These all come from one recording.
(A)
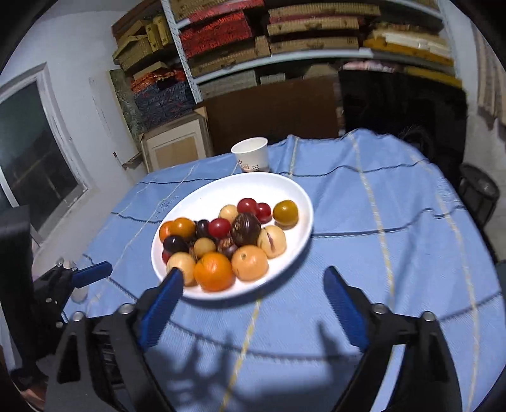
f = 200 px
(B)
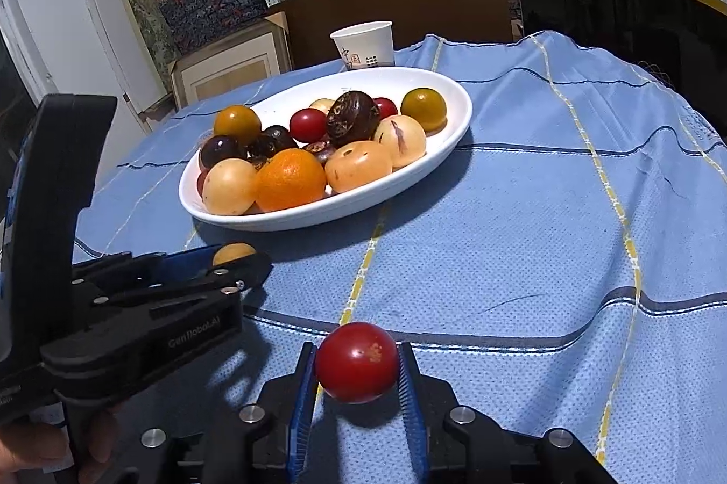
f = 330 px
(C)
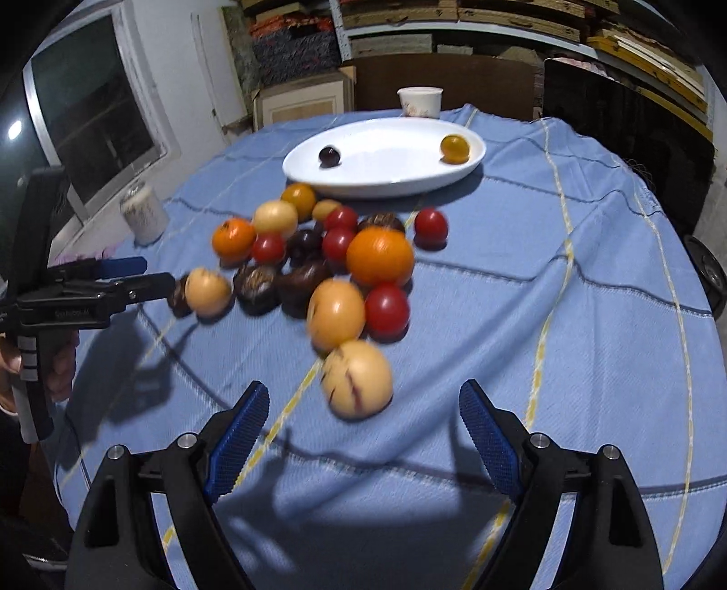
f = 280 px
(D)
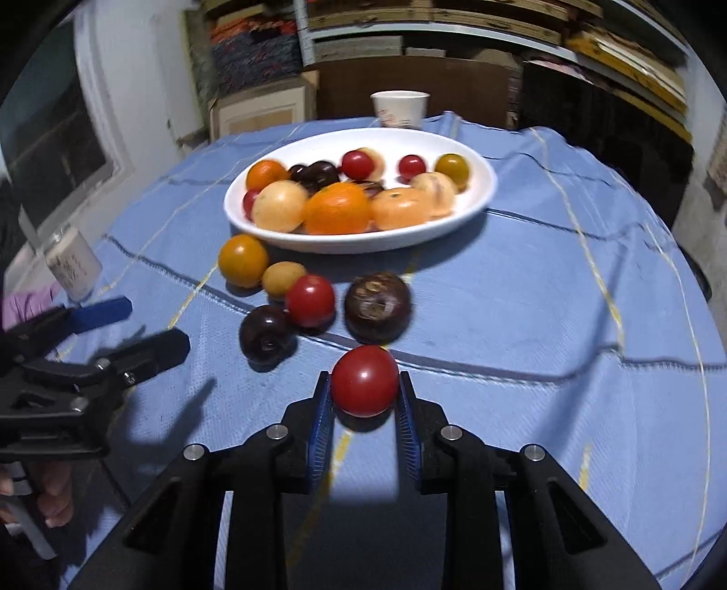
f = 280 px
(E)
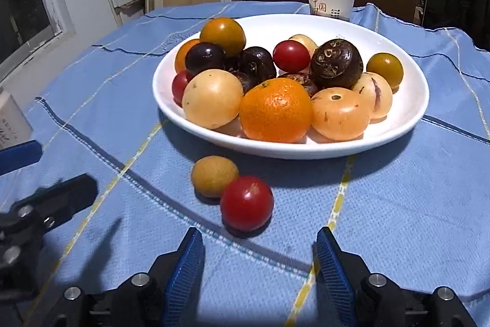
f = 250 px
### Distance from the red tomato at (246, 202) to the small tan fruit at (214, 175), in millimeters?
28

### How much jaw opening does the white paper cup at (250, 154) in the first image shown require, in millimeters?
62

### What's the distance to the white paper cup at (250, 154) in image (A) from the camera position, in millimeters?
344

